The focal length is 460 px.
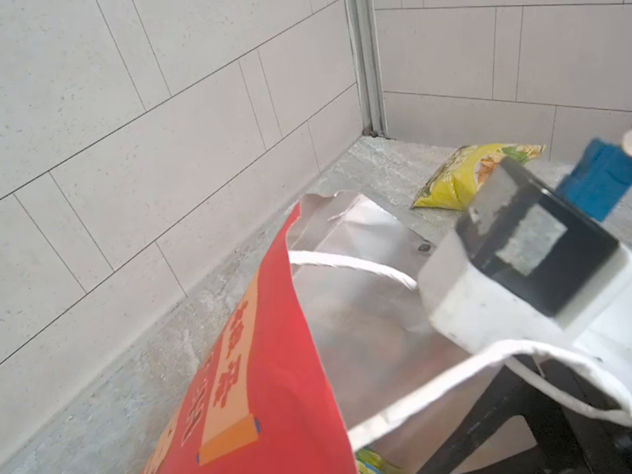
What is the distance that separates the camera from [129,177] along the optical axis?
0.554m

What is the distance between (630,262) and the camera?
112mm

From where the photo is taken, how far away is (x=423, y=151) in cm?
75.3

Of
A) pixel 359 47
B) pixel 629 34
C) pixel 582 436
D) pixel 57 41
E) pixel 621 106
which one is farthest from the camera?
pixel 359 47

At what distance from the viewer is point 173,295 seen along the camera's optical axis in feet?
2.048

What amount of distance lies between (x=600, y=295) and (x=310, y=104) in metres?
0.688

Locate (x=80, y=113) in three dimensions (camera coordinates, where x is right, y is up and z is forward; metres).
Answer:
(-0.233, 0.111, 0.505)

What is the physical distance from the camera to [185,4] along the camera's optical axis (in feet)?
1.878

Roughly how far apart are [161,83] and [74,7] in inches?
4.02

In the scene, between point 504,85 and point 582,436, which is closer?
point 582,436

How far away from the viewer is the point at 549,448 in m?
0.149

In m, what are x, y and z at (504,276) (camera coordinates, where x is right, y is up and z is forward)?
(0.051, -0.010, 0.120)

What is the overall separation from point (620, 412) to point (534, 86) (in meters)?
0.700

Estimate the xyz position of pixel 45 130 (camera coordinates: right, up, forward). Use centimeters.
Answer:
(-25.5, 9.0, 48.3)

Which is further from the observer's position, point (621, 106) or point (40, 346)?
point (621, 106)

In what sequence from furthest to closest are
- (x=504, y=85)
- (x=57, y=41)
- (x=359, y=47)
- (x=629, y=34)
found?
(x=359, y=47) > (x=504, y=85) > (x=629, y=34) > (x=57, y=41)

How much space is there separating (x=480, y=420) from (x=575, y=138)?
682 millimetres

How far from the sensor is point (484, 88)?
0.771 m

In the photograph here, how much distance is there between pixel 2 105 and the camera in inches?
17.86

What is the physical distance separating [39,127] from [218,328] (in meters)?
0.254

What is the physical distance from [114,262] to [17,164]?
0.133m

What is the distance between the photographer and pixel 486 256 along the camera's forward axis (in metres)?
0.119
